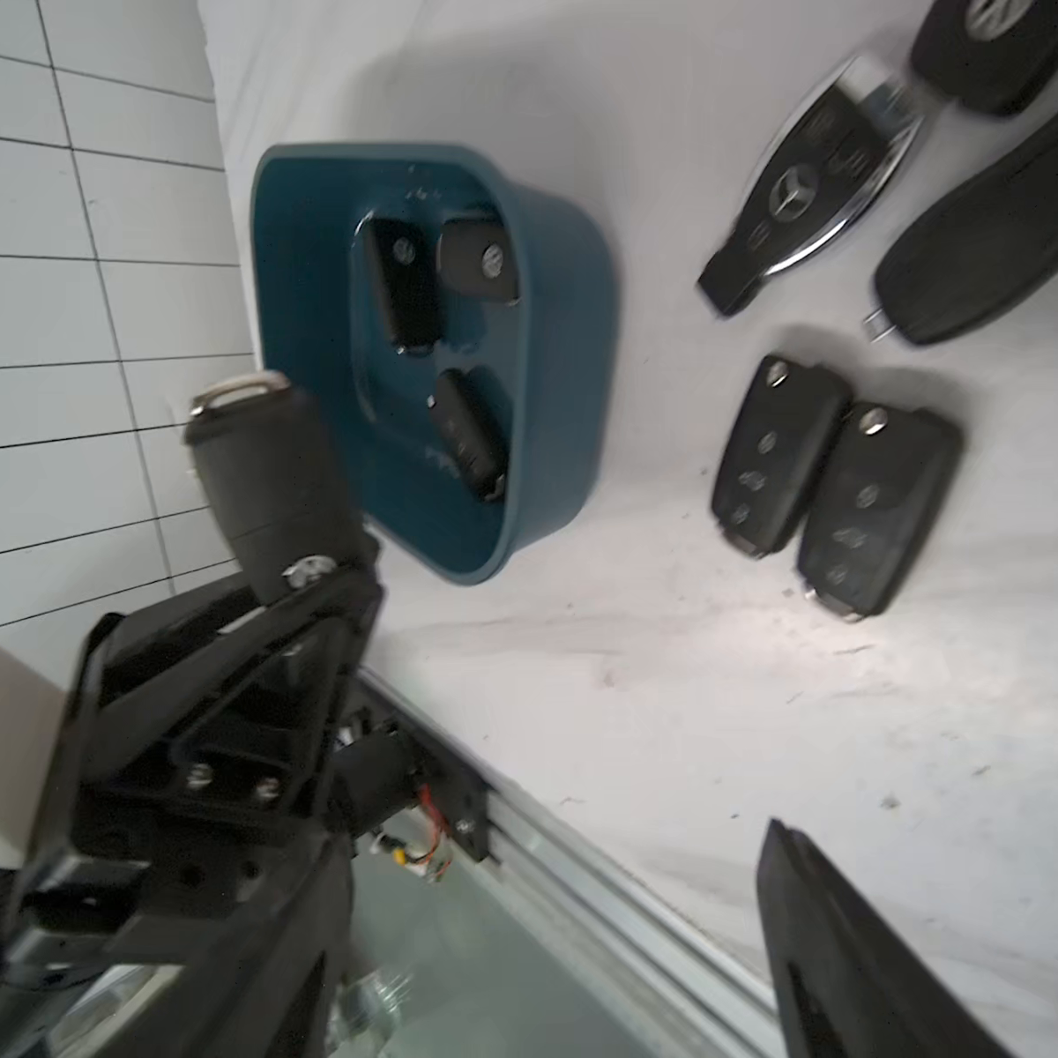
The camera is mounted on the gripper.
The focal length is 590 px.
1. At what distance from the camera does the black car key located at column 794, row 406 appear?
~19.5 centimeters
2. To pick up the black car key located at column 794, row 406, how wide is it across?
~3.2 centimeters
3. What is the true length of the black car key located at column 794, row 406, not its size in pixels?
~6.4 centimeters
